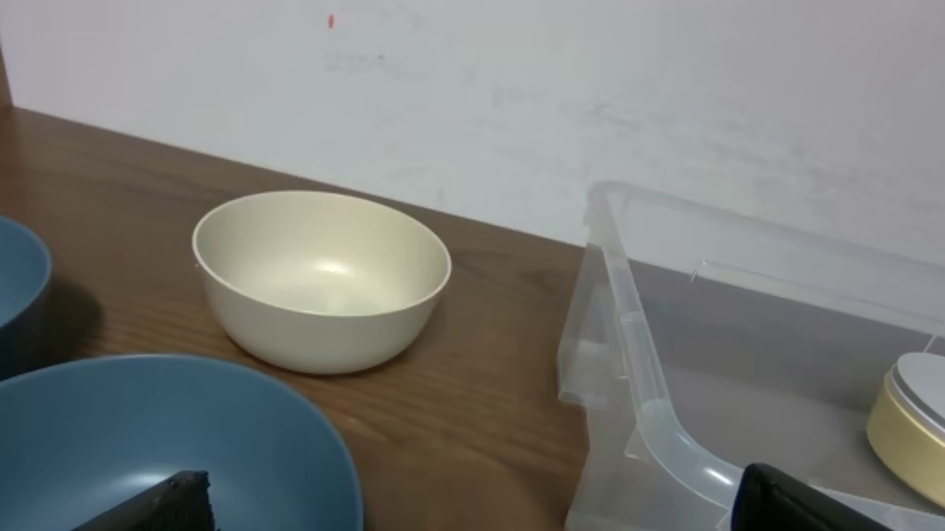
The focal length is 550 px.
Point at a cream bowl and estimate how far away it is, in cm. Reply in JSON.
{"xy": [327, 269], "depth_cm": 43.8}
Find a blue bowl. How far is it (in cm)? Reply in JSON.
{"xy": [61, 439], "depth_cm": 24.2}
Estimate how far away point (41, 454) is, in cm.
23.8
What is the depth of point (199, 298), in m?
0.39
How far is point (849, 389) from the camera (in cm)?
43.3
